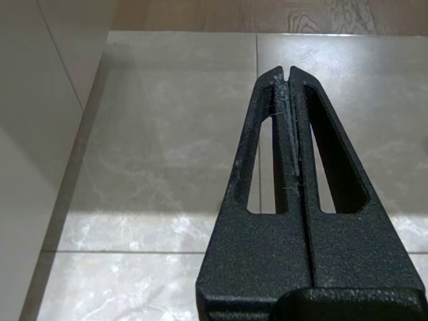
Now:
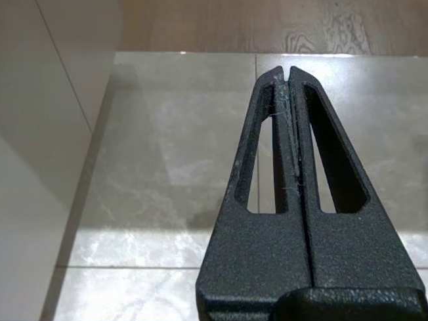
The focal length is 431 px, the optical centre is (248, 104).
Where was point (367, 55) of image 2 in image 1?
[373, 35]
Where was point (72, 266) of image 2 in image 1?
[61, 251]
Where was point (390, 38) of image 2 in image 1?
[397, 18]
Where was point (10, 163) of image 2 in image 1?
out of view
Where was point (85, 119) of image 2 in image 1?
[75, 95]
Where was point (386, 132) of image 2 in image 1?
[394, 113]
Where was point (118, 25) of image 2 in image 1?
[112, 0]
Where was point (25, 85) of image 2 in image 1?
[6, 48]
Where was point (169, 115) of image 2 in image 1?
[165, 94]
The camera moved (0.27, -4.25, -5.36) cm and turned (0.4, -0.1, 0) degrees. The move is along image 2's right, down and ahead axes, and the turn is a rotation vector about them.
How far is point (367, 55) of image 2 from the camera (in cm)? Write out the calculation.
Same point in image 1: (373, 35)
Lens distortion: small
Corrected for the turn = (373, 35) rotated by (-0.4, 0.1, 0) degrees = (374, 38)
Parallax in y = 38 − 55 = -17 px
Pixels from centre = 38 − 104 = -66 px
Depth = (focal length × move down − pixels from centre × move ahead) / parallax = (431 × (-4.25) − (-66) × (-5.36)) / (-17) = (-1831.75 − 353.76) / (-17) = -2185.51 / (-17) = 128.6 cm
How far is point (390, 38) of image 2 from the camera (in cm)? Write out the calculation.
Same point in image 1: (397, 18)
Lens distortion: small
Corrected for the turn = (397, 18) rotated by (-0.4, 0.1, 0) degrees = (398, 21)
Parallax in y = 21 − 38 = -17 px
Pixels from centre = 21 − 104 = -83 px
Depth = (focal length × move down − pixels from centre × move ahead) / parallax = (431 × (-4.25) − (-83) × (-5.36)) / (-17) = (-1831.75 − 444.88) / (-17) = -2276.63 / (-17) = 133.9 cm
